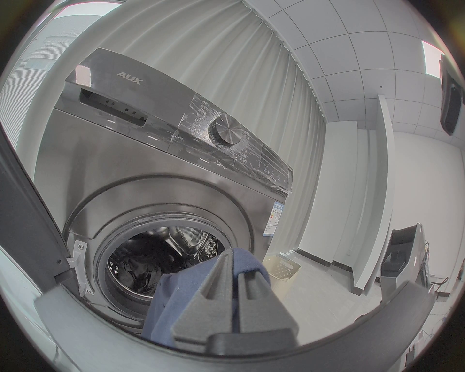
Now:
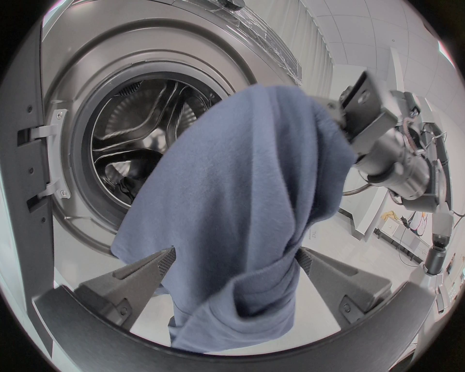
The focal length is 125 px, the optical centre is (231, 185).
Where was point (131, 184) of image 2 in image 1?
[134, 266]
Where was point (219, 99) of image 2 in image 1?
[213, 235]
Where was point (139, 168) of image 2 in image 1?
[141, 247]
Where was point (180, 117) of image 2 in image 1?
hidden
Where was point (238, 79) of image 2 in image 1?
[230, 215]
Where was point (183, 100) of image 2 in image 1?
hidden
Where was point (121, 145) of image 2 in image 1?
hidden
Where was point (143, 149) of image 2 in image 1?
[147, 233]
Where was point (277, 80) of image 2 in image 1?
[266, 200]
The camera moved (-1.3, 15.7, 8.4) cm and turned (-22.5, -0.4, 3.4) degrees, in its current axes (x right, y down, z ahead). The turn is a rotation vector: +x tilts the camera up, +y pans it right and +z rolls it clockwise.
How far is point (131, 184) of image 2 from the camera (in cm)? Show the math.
Match in image 1: (134, 266)
Lens distortion: too large to triangulate
Estimated depth ≈ 31.6 cm
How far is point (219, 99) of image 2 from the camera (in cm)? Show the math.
Match in image 1: (213, 235)
Lens distortion: too large to triangulate
Estimated depth ≈ 19.7 cm
